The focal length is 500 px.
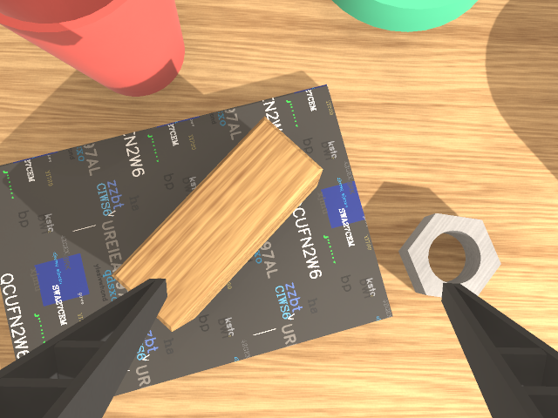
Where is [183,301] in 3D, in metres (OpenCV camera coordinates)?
(-0.035, 0.035, 0.189)

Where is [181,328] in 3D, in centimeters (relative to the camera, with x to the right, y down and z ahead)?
(-4.5, 5.6, 23.5)

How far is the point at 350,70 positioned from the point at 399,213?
0.259ft

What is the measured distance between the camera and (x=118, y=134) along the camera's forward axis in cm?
25.7

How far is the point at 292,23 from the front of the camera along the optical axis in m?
0.261

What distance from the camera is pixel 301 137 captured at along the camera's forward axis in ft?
0.798

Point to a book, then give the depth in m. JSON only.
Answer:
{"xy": [132, 190], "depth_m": 0.242}

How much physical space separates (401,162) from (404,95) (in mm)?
36

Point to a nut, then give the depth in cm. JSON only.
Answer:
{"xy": [471, 243], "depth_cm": 23.3}

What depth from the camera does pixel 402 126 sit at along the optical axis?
0.254m

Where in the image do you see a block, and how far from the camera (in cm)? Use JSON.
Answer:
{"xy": [222, 222], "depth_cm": 19.2}

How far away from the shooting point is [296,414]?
0.241m

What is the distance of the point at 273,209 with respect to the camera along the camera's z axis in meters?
0.192

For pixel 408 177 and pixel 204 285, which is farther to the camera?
pixel 408 177

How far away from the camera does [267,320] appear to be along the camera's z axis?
9.23 inches

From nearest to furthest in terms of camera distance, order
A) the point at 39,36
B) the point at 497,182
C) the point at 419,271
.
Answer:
the point at 39,36 < the point at 419,271 < the point at 497,182

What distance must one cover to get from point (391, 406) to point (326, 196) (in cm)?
10.8

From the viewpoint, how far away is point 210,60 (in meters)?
0.260

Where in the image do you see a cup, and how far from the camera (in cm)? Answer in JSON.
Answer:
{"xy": [102, 39], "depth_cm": 17.9}

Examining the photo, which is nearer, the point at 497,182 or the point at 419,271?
the point at 419,271

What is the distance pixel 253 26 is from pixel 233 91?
0.121ft
